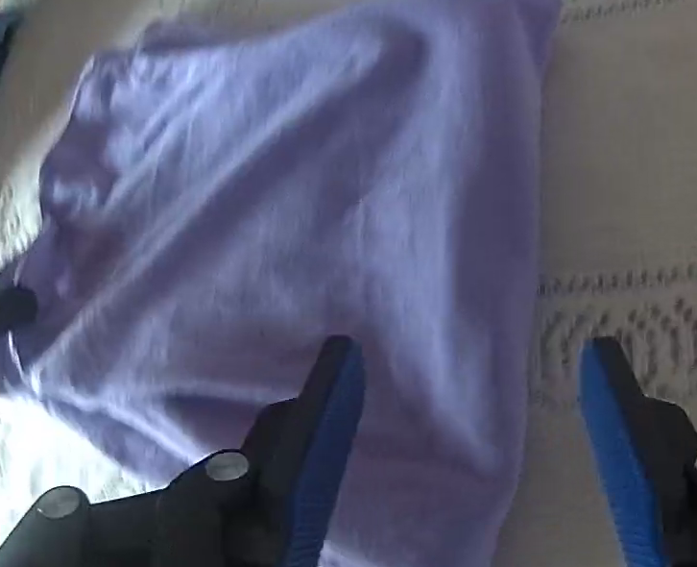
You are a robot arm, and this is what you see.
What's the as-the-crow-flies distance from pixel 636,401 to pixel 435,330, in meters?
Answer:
0.066 meters
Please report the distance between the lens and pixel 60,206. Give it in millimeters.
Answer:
265 millimeters
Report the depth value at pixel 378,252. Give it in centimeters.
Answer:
16.4 centimeters
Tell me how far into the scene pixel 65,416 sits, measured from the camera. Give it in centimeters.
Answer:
23.3 centimeters
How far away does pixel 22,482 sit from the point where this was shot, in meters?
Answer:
0.284 meters
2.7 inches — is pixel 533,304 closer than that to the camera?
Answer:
no
